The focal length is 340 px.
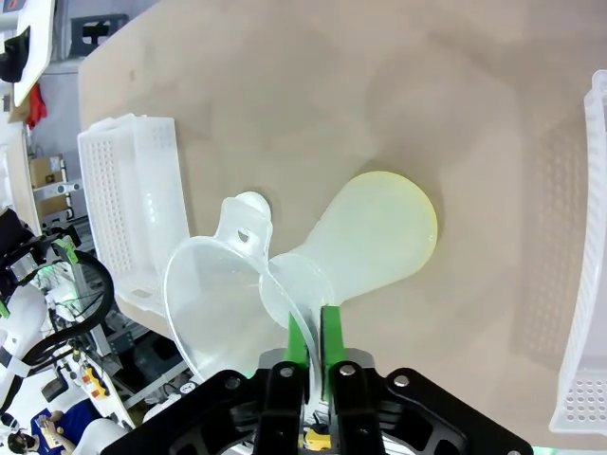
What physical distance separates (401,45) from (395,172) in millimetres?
118

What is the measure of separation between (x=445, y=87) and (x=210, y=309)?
0.253 metres

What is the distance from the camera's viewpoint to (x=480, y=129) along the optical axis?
0.256 m

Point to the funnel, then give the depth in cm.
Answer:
[213,299], 17.7 cm

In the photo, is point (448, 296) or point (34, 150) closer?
point (448, 296)

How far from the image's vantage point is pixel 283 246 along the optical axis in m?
0.405

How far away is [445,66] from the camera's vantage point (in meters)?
0.255

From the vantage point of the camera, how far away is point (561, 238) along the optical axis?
0.241 metres

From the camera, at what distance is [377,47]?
0.281 meters

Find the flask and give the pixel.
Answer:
(365,250)

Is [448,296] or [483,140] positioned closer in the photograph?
[483,140]

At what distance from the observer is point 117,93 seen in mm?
512

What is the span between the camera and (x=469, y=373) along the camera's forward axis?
1.048 feet

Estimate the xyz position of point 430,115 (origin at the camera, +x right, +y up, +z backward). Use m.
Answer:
(0.109, 0.103, -0.276)

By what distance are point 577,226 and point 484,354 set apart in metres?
0.160

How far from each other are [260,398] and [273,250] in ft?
1.054

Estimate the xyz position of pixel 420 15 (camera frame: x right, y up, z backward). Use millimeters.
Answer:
(102, 192, -250)

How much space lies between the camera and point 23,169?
3.504ft

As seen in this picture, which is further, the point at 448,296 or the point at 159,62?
the point at 159,62
